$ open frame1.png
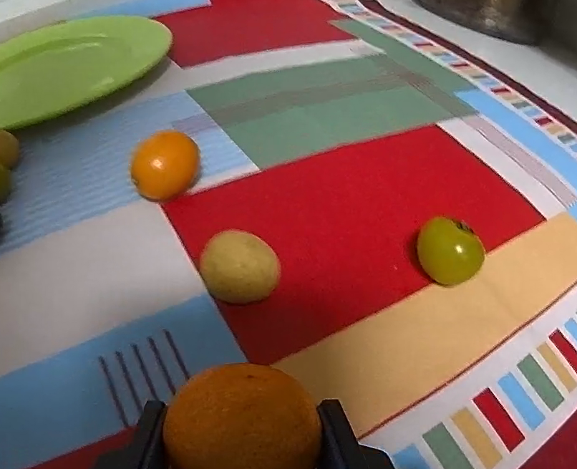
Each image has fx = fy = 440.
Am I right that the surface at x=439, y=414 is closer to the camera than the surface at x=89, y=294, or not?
Yep
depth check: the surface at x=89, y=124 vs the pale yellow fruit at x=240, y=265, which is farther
surface at x=89, y=124
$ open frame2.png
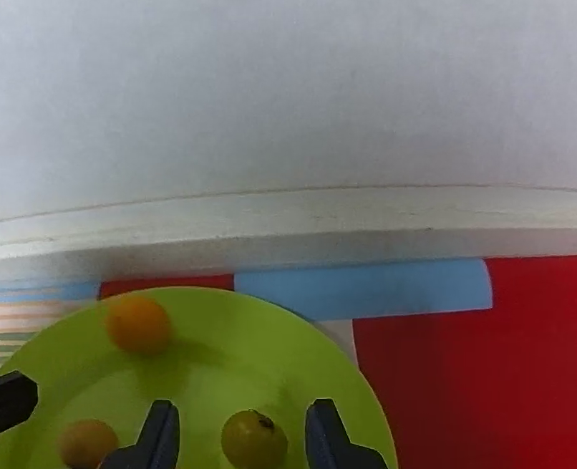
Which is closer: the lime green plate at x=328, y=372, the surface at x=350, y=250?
lime green plate at x=328, y=372
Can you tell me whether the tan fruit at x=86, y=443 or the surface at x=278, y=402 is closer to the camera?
tan fruit at x=86, y=443
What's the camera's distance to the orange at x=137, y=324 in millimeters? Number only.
219
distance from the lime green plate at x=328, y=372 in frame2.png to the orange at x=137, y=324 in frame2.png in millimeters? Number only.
102
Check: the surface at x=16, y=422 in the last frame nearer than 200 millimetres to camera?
Yep
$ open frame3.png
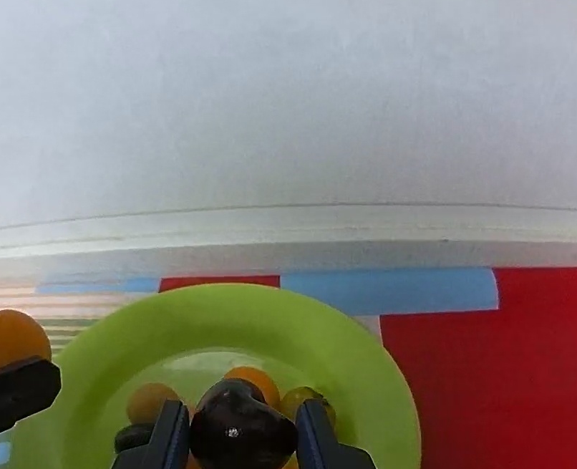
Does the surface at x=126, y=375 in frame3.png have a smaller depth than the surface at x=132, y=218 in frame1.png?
Nope
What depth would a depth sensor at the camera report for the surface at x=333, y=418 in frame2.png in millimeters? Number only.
103
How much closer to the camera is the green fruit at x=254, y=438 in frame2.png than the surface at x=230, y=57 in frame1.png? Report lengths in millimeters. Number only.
172
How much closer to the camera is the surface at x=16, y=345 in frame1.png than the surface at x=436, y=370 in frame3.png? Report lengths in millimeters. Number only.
104
